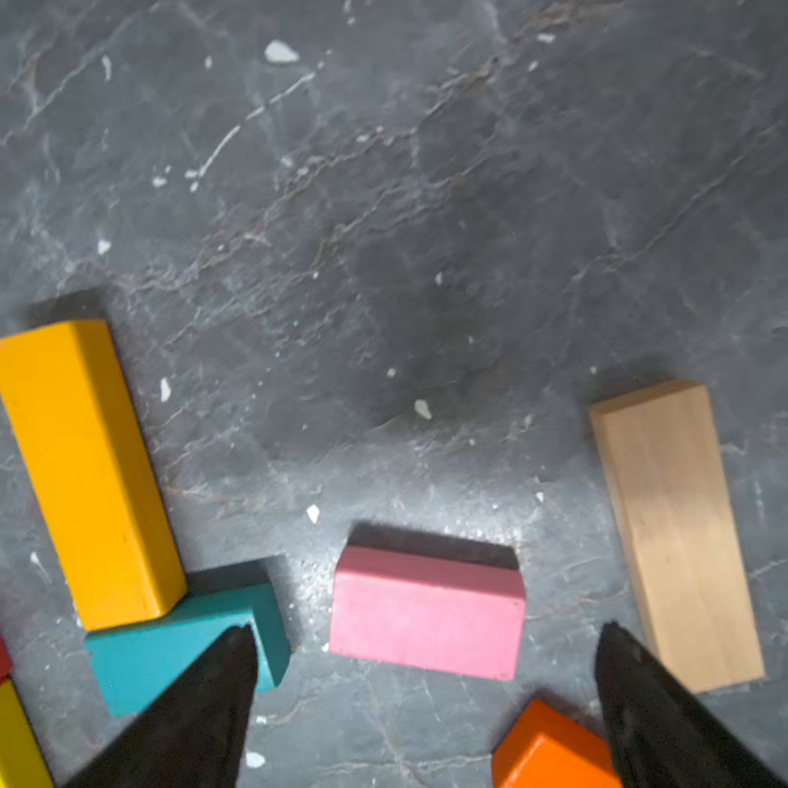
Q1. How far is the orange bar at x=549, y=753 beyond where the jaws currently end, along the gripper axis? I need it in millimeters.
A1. 19 mm in the pointing direction.

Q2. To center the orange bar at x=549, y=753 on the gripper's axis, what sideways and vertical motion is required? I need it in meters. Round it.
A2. Move 0.04 m to the right and 0.08 m down.

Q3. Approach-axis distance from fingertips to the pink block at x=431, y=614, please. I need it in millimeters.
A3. The pink block at x=431, y=614: 33 mm.

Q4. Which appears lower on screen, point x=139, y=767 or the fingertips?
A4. Point x=139, y=767 is lower in the frame.

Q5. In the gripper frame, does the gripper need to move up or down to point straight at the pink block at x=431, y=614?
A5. You'd move down.

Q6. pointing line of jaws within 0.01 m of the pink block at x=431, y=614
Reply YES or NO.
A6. NO

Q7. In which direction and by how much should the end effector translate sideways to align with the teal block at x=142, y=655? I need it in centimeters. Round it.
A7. Close to 10 cm to the left.

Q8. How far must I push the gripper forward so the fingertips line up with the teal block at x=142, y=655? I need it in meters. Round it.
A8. 0.03 m ahead.

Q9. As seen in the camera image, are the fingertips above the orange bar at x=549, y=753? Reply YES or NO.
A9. YES.

